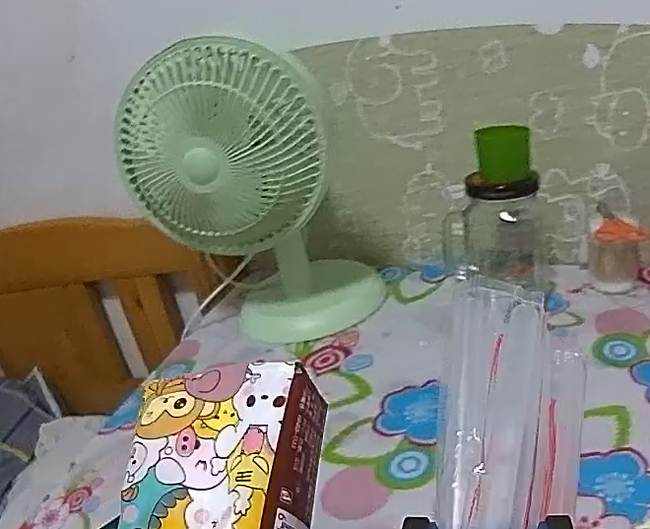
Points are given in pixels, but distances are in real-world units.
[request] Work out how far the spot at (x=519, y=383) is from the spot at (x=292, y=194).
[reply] Roughly 446 mm
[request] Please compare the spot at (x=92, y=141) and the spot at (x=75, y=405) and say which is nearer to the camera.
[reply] The spot at (x=92, y=141)
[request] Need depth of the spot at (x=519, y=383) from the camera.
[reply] Roughly 127 mm
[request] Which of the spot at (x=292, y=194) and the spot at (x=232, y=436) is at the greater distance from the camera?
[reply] The spot at (x=292, y=194)
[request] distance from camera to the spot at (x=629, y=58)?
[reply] Roughly 568 mm
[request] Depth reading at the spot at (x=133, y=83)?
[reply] Roughly 540 mm
